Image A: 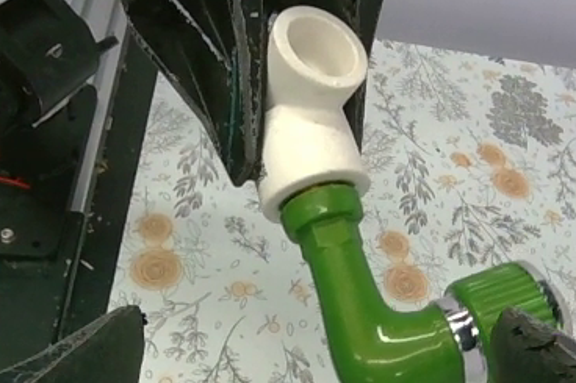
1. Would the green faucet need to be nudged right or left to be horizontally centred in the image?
Left
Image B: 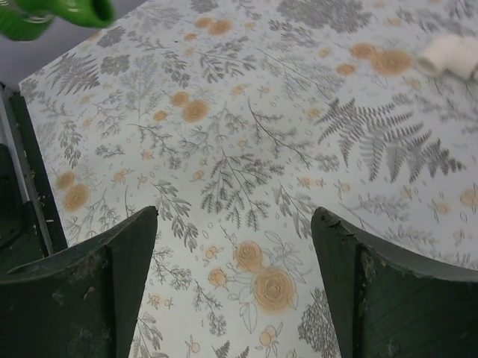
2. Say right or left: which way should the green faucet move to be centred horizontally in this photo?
Right
